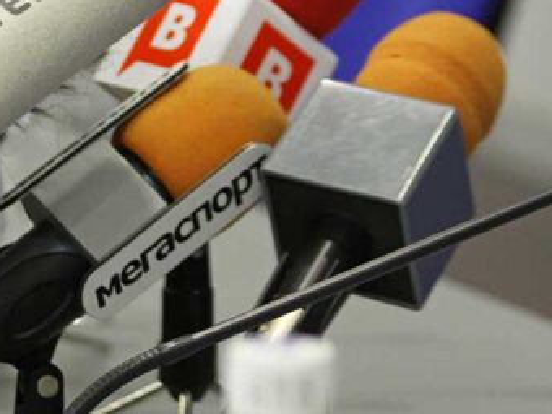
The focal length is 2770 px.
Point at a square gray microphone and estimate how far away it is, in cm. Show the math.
Location: (372, 179)
Opposite edges: (291, 125), (450, 250)
Size in pixels = √((450 − 291)² + (250 − 125)²) = 202 px
True size ≈ 7.6 cm
Depth = focal length × true size ÷ size in pixels = 2770 × 7.6 ÷ 202 = 104.2 cm
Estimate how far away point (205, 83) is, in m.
1.08
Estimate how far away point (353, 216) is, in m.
1.04
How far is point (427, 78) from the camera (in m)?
1.10
